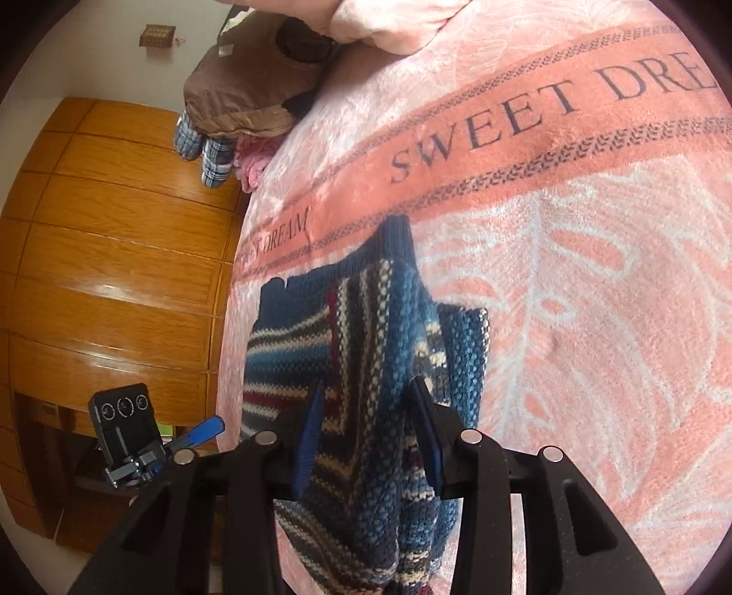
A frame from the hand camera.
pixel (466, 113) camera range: 181 mm.
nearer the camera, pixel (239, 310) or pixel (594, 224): Pixel (594, 224).
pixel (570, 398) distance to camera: 100 mm.
